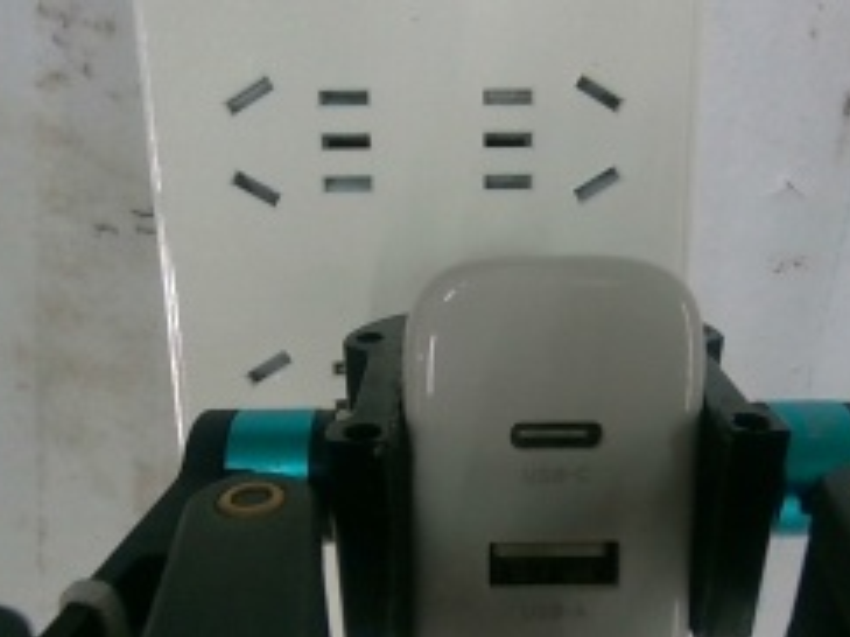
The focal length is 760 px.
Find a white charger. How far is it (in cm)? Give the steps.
Pixel: (554, 362)
Edges: (414, 497), (690, 497)
Apparent size = 690 - 414 = 276 px
True size ≈ 3.2 cm
Depth = focal length * true size / apparent size = 760 * 3.2 / 276 = 8.8 cm
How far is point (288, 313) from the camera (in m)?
0.123
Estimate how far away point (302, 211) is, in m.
0.119
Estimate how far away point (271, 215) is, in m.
0.119
